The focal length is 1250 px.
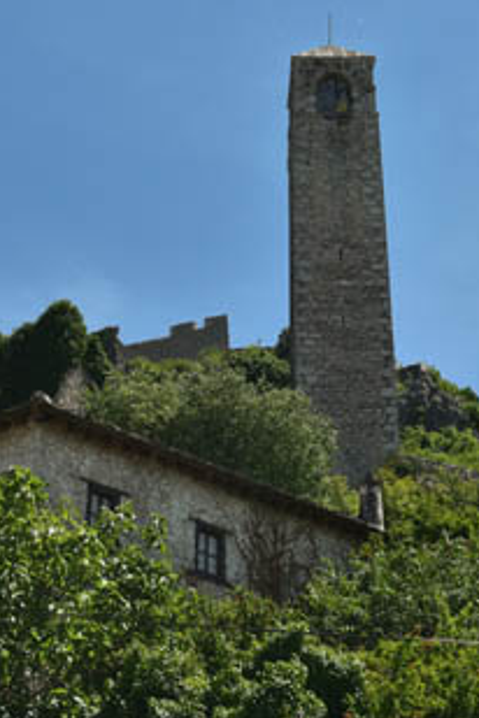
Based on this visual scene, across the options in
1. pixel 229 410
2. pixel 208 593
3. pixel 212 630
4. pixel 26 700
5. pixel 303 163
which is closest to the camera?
pixel 26 700

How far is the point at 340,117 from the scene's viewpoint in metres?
48.3

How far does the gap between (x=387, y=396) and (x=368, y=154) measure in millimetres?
9971

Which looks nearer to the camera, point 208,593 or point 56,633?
point 56,633

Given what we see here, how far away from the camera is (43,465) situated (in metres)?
21.4

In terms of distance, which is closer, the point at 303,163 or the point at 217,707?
the point at 217,707

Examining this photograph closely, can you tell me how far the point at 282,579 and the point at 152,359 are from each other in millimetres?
42305

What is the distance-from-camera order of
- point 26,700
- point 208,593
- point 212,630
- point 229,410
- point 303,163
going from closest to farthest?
1. point 26,700
2. point 212,630
3. point 208,593
4. point 229,410
5. point 303,163

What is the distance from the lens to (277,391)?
3583cm

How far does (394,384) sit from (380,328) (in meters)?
2.23

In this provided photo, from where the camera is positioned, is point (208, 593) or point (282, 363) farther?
point (282, 363)

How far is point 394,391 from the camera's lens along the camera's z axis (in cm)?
4355

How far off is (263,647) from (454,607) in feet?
21.5

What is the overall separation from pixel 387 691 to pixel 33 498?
507 cm

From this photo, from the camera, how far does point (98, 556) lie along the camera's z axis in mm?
16097

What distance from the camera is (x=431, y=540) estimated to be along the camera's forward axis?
90.0 ft

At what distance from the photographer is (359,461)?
138 feet

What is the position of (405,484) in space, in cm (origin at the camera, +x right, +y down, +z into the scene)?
(449, 340, 3387)

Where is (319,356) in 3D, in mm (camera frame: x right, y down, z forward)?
(2853, -73, 44646)

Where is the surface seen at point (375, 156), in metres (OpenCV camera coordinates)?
(5.15, -7.65, 47.55)

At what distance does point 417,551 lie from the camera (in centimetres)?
2433

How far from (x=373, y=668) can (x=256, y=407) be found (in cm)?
1598

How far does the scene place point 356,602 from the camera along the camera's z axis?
852 inches
